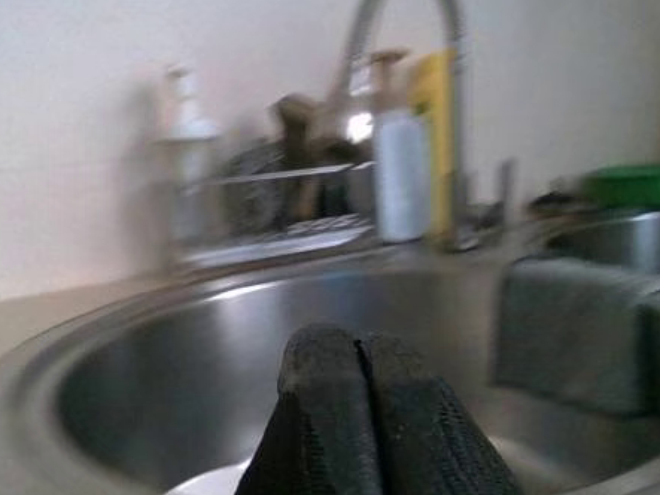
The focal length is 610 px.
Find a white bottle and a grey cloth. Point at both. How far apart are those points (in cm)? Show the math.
White bottle: at (403, 172), depth ≈ 61.2 cm
Grey cloth: at (568, 321), depth ≈ 44.8 cm
Offset in the image plane ≈ 17.4 cm
Depth offset = 61.2 - 44.8 = 16.4 cm
Total distance = sqrt(offset in the image plane^2 + depth offset^2) = sqrt(17.4^2 + 16.4^2) = 23.9 cm
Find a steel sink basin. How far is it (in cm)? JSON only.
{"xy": [194, 382], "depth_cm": 48.3}
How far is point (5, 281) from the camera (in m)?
0.54
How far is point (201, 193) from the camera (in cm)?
55.2
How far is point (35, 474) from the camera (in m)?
0.23
